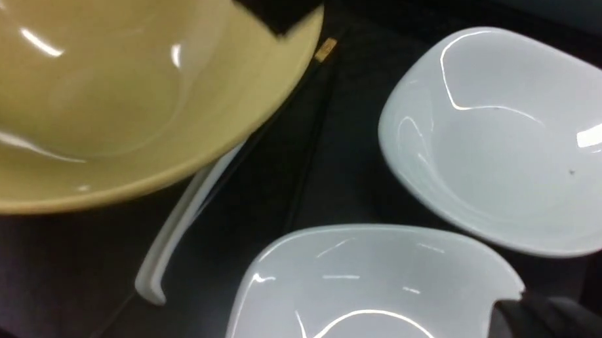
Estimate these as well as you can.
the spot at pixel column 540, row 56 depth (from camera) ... 33.2 cm
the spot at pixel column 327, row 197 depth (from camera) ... 31.5 cm
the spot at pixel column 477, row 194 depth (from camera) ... 31.2 cm
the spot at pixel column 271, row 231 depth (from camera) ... 30.3 cm
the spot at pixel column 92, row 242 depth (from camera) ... 29.9 cm
